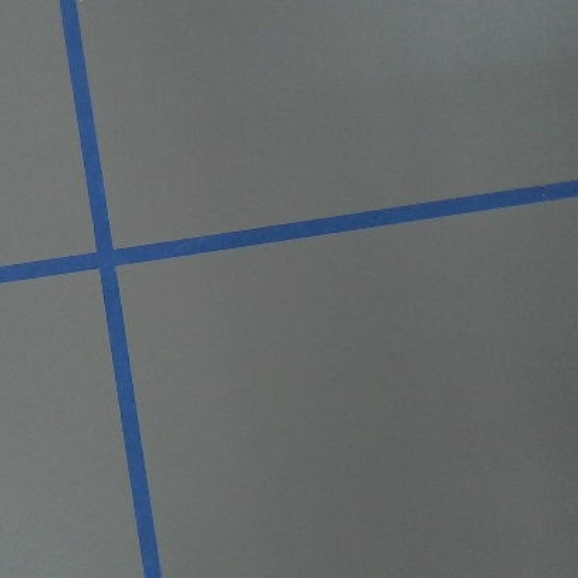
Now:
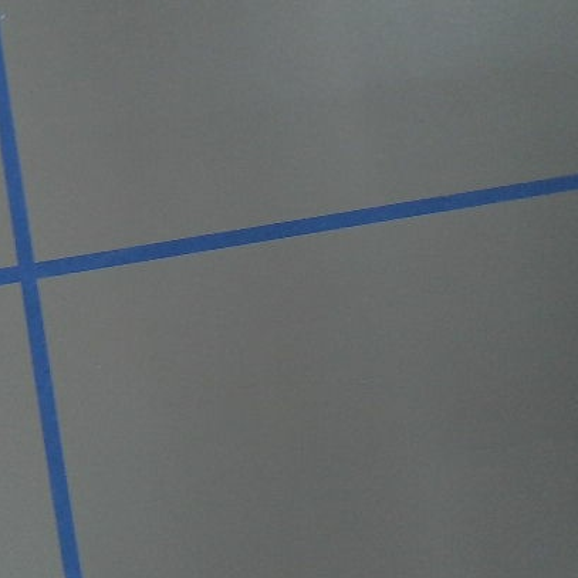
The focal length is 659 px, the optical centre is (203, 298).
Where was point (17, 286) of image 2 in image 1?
[96, 273]
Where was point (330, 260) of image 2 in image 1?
[417, 251]
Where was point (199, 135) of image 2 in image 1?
[283, 120]
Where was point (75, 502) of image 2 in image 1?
[152, 493]
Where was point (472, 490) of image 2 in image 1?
[563, 495]
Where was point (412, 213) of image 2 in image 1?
[506, 203]
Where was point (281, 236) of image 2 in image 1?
[367, 225]
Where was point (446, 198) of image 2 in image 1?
[542, 187]
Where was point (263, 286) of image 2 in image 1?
[347, 277]
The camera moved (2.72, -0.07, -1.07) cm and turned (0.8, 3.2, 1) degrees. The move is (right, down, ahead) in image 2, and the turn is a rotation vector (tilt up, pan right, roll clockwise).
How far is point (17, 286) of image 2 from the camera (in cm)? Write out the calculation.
Same point in image 1: (96, 273)
Lens distortion: small
With the camera's turn undone = (96, 273) rotated by (-0.8, -3.2, -1) degrees = (58, 284)
Shift in x = 58 − 17 = 41 px
Pixels from centre = 58 − 203 = -145 px
Depth = (focal length × move right − pixels from centre × move ahead) ÷ shift = (659 × 2.72 − (-145) × (-1.07)) ÷ 41 = (1792.48 − 155.15) ÷ 41 = 1637.33 ÷ 41 = 39.9 cm
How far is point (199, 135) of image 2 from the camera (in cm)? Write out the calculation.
Same point in image 1: (283, 120)
Lens distortion: small
With the camera's turn undone = (283, 120) rotated by (-0.8, -3.2, -1) degrees = (243, 130)
Shift in x = 243 − 199 = 44 px
Pixels from centre = 243 − 203 = 40 px
Depth = (focal length × move right − pixels from centre × move ahead) ÷ shift = (659 × 2.72 − 40 × (-1.07)) ÷ 44 = (1792.48 − (-42.8)) ÷ 44 = 1835.28 ÷ 44 = 41.7 cm
